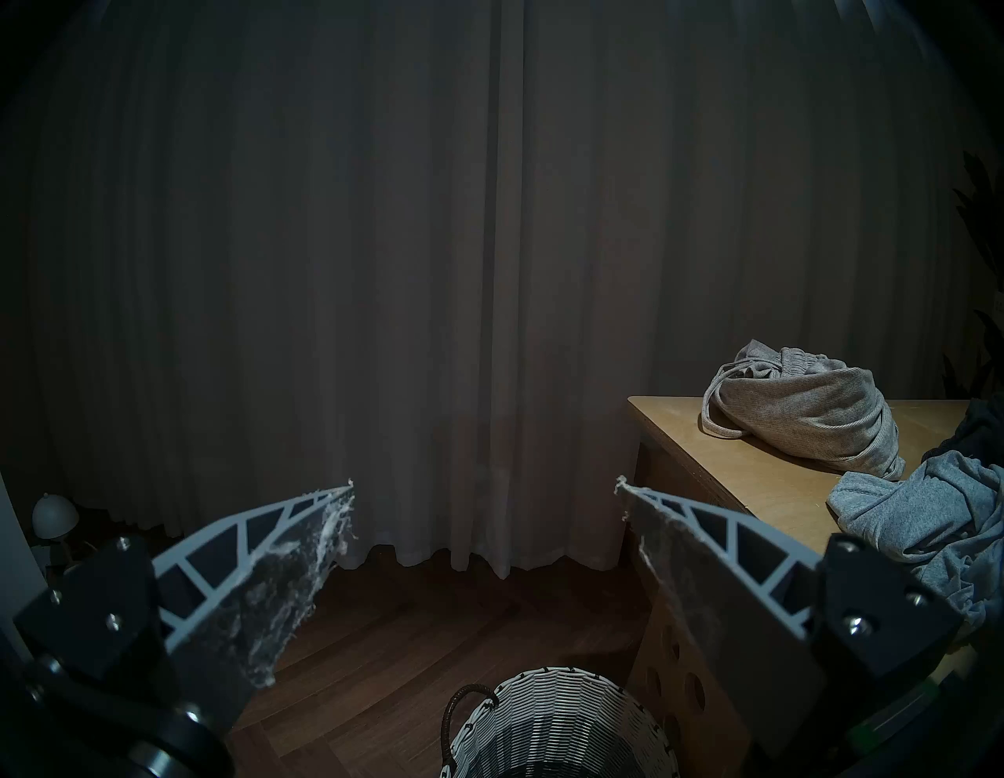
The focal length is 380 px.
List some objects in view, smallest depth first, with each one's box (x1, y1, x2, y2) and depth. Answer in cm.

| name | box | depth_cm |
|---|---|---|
| woven laundry basket | [440, 667, 679, 778] | 57.0 |
| gray curtain | [0, 0, 994, 575] | 100.3 |

